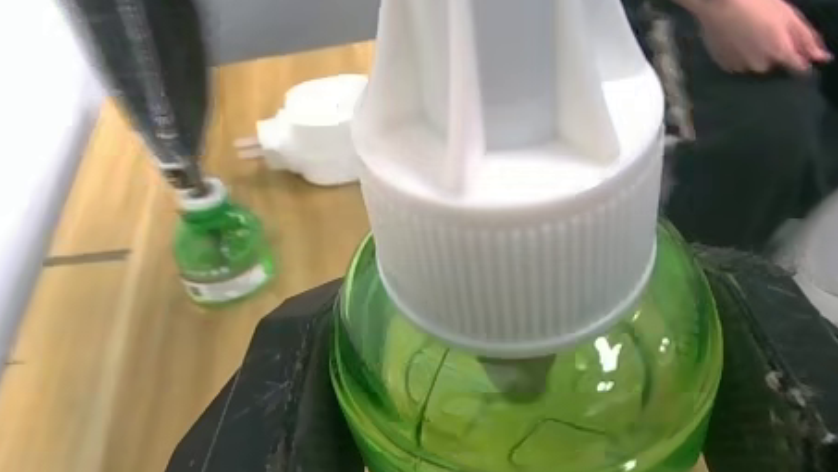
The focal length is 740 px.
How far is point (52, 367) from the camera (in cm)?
31.1
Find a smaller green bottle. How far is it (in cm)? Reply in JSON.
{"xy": [221, 254], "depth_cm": 31.3}
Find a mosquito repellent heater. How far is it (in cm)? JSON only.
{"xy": [311, 132], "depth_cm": 37.2}
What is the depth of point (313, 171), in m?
0.388
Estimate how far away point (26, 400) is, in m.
0.298
